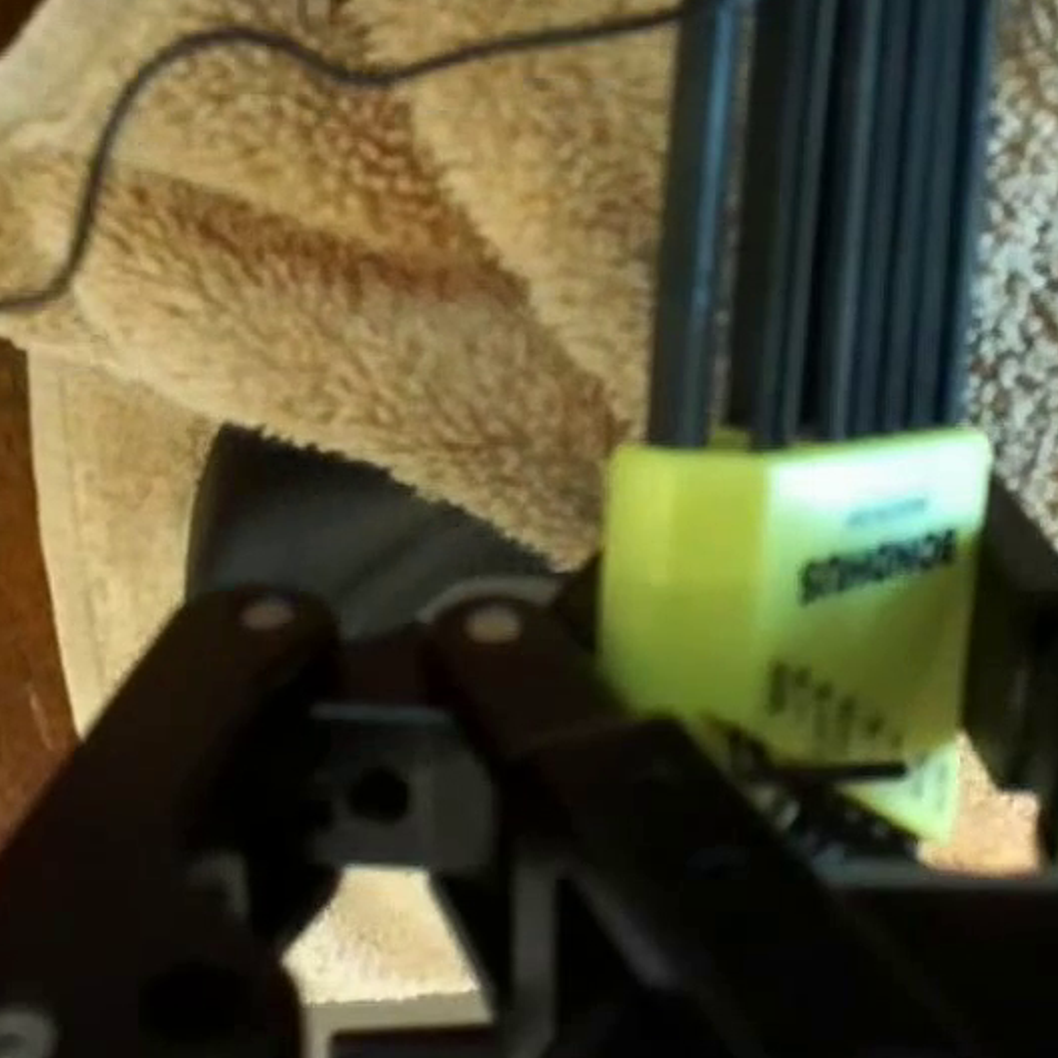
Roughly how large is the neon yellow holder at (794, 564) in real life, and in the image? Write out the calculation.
Actual size ≈ 3.0 cm
Edge pixels: (794, 447), (794, 766)
Size in the image = 766 - 447 = 319 px
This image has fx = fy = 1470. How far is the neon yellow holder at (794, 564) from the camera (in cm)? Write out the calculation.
Distance = focal length × actual size / size in the image = 1470 × 3.0 / 319 = 13.8 cm
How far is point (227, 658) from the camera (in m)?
0.116
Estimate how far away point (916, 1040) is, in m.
0.072
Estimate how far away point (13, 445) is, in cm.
25.8
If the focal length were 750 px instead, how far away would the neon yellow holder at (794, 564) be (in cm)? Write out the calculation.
Distance = focal length × actual size / size in the image = 750 × 3.0 / 319 = 7.1 cm
